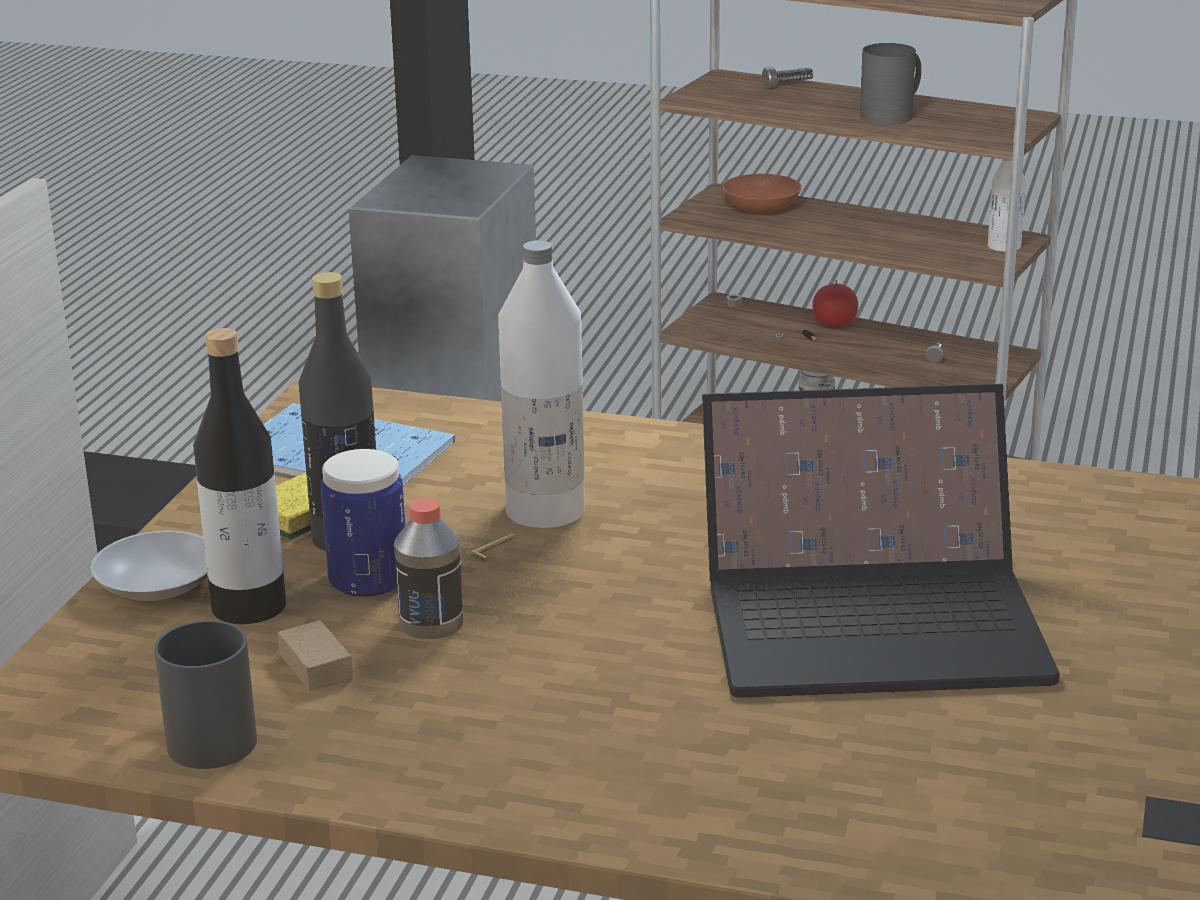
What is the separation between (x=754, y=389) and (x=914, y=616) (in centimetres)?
245.6

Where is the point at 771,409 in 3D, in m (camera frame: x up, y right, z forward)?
(0.042, 0.178, 2.168)

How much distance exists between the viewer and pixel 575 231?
213.51 inches

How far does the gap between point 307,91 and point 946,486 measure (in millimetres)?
4773

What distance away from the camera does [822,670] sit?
6.536ft

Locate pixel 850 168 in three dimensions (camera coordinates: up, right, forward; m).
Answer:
(0.786, 0.700, 5.848)

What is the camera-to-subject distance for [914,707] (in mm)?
1954

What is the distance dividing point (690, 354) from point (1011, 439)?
0.786 metres

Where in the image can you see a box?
(315, 655)

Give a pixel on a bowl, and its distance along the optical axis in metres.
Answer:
[152, 565], 2.213 metres

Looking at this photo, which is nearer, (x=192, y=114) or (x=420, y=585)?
(x=420, y=585)

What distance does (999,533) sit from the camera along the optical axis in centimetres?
216.6

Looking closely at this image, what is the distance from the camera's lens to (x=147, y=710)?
6.462 ft

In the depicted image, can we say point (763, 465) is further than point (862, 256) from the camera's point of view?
No

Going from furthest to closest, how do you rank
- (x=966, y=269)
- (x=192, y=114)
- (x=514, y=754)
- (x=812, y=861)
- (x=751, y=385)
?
1. (x=192, y=114)
2. (x=751, y=385)
3. (x=966, y=269)
4. (x=514, y=754)
5. (x=812, y=861)

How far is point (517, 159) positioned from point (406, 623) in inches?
157.94

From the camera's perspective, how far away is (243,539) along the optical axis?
2.068 m

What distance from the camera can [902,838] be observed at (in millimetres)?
1774

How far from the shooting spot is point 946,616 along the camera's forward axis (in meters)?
2.077
